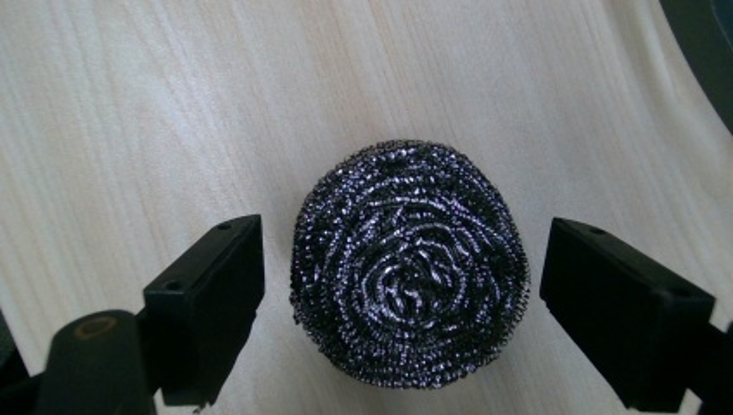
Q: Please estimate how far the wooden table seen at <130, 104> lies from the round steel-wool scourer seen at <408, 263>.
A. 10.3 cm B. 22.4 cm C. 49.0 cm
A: A.
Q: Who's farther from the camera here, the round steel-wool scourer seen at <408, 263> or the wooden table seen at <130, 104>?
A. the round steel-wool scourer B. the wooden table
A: B.
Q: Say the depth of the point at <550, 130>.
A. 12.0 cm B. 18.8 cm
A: A.
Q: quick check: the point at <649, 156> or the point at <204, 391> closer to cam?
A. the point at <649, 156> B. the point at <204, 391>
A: B.
